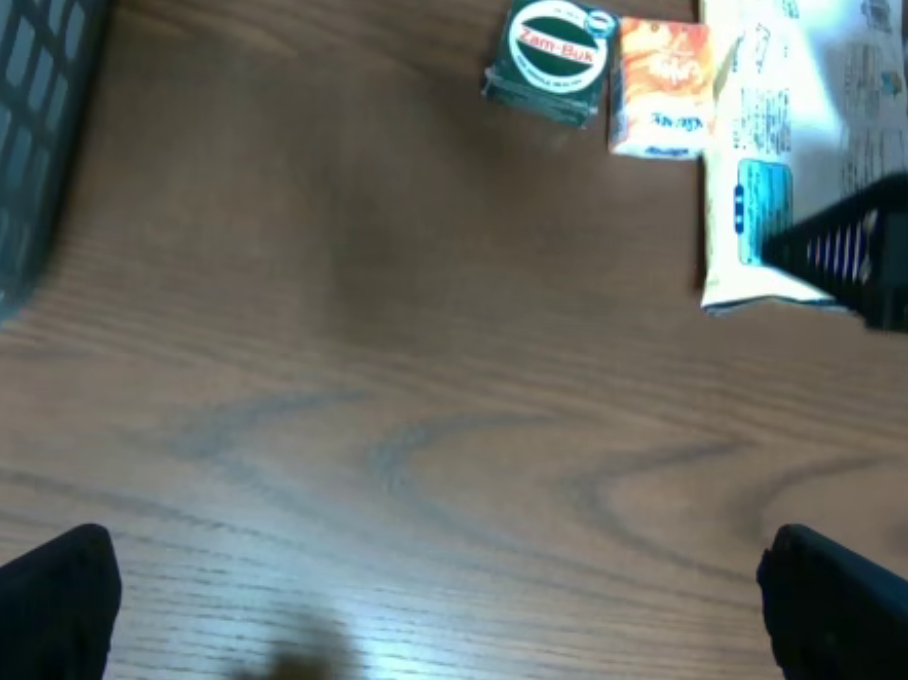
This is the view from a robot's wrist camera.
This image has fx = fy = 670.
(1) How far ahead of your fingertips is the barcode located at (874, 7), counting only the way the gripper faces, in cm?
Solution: 34.9cm
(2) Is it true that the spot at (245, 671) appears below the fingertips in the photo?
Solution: Yes
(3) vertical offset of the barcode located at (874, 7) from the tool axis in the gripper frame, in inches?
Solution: Up: 2.8in
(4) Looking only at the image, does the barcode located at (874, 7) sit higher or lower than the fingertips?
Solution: Higher
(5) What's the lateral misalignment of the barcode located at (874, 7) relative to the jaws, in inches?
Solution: Right: 9.9in
